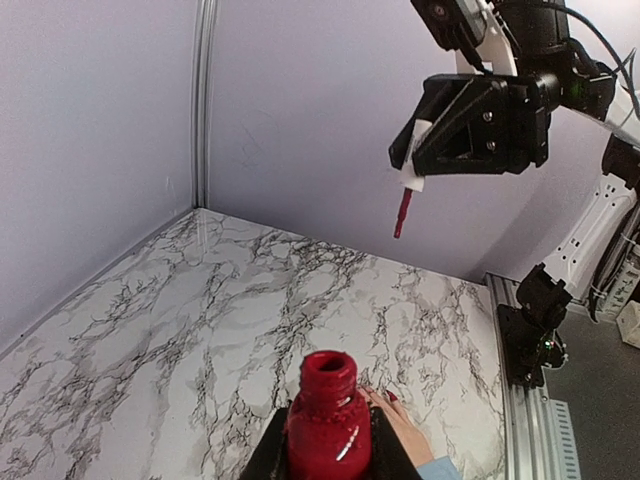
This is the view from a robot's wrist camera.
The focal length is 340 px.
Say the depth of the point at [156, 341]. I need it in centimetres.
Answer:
43.4 centimetres.
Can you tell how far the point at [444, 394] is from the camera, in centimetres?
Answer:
42.4 centimetres.
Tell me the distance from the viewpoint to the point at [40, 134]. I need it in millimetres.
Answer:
361 millimetres.
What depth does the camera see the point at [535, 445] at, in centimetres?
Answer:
34.9 centimetres.
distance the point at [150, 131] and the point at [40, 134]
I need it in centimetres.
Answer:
25.8 centimetres.
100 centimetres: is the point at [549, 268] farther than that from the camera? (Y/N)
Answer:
N.
